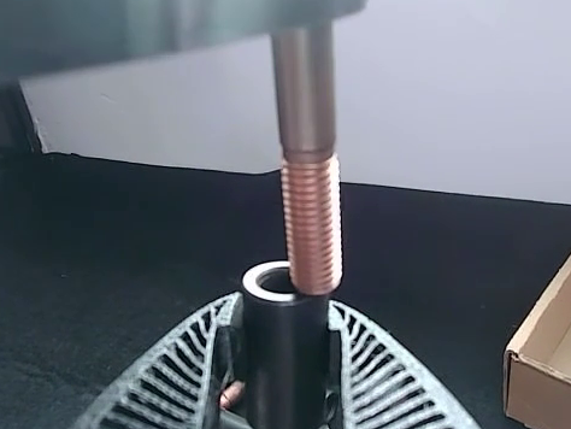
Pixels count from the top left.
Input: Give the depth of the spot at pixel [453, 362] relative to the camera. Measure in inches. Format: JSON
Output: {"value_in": 12.6}
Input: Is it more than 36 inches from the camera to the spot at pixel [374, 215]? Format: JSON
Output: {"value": false}
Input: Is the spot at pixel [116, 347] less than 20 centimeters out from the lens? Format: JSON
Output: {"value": false}
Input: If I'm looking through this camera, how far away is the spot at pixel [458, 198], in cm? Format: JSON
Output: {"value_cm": 50.9}
